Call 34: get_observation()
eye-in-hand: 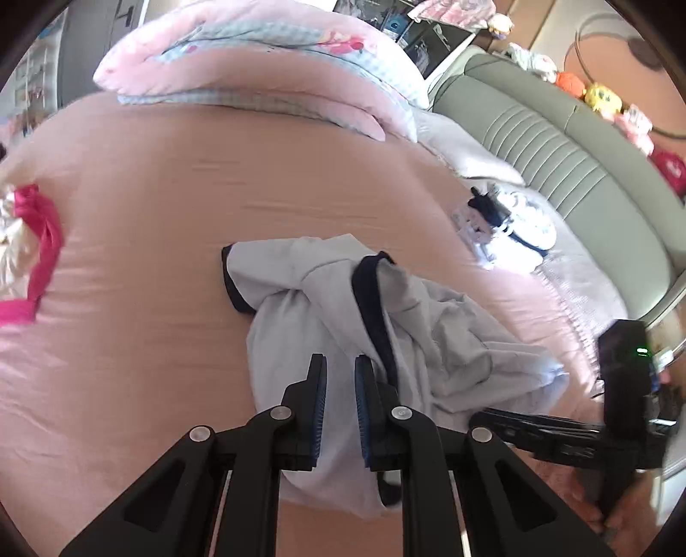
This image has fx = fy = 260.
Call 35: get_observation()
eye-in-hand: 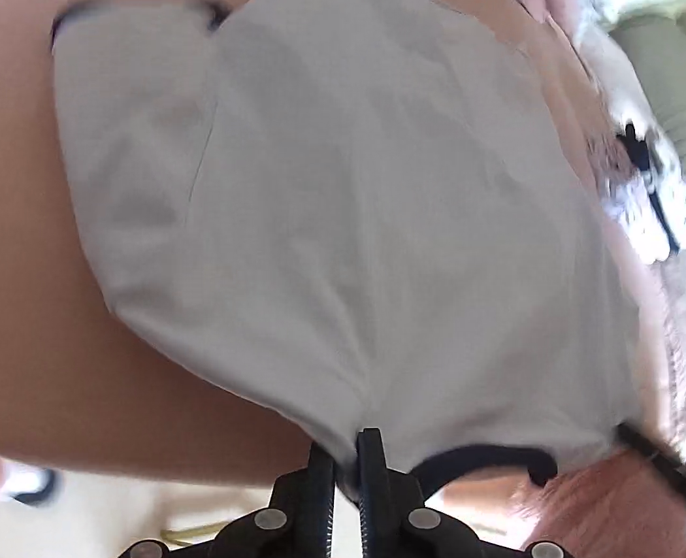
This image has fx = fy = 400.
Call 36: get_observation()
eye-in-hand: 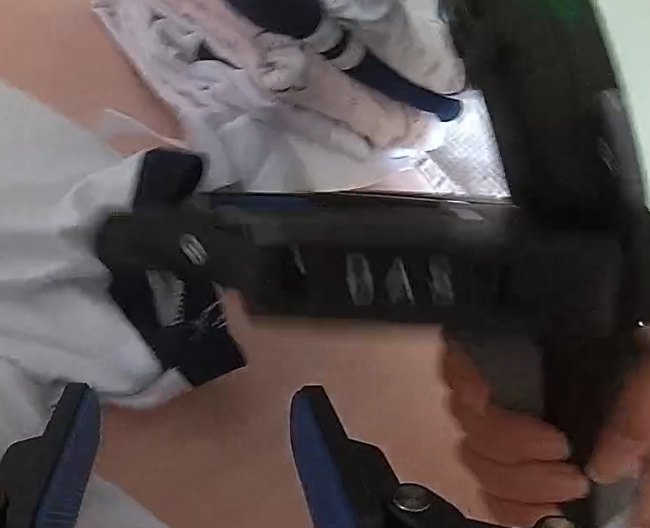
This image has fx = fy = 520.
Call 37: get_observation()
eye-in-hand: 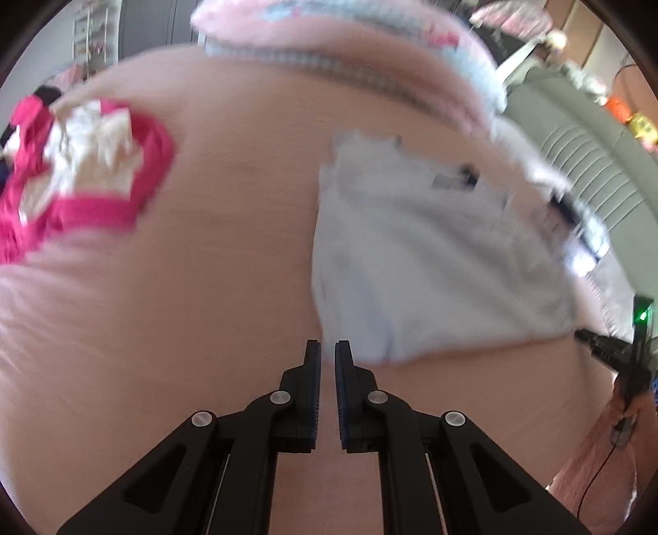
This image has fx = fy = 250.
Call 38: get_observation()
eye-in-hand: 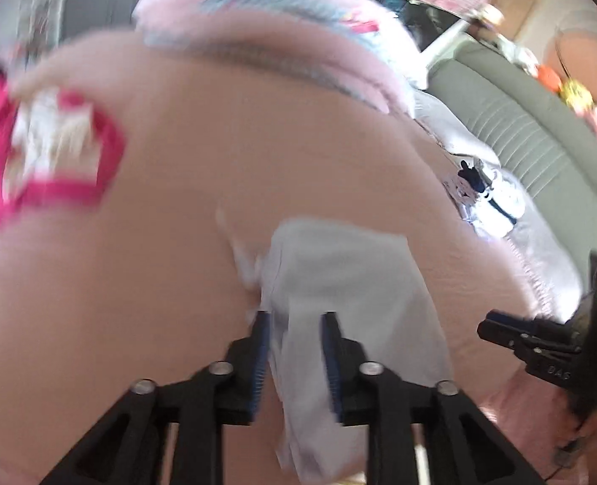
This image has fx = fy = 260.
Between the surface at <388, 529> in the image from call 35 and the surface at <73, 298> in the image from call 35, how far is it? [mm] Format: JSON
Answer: {"result_mm": 128}
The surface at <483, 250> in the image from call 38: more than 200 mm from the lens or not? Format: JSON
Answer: {"result": true}
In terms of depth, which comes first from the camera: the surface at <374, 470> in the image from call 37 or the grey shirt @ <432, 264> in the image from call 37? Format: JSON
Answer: {"result": "surface at <374, 470> in the image from call 37"}
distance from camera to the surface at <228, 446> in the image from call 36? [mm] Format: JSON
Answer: {"result_mm": 164}
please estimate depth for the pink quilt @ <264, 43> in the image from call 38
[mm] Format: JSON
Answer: {"result_mm": 571}
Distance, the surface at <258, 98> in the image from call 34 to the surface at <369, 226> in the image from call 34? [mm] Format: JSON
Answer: {"result_mm": 502}
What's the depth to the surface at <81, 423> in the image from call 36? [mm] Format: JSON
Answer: {"result_mm": 92}
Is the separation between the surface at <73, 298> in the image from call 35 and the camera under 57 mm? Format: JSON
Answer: {"result": false}
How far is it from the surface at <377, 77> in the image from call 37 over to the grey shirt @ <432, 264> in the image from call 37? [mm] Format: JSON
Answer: {"result_mm": 629}
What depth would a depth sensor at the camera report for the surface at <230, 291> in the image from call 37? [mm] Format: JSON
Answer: {"result_mm": 156}
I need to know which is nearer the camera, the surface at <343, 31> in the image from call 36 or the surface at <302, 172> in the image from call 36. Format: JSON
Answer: {"result": "surface at <343, 31> in the image from call 36"}
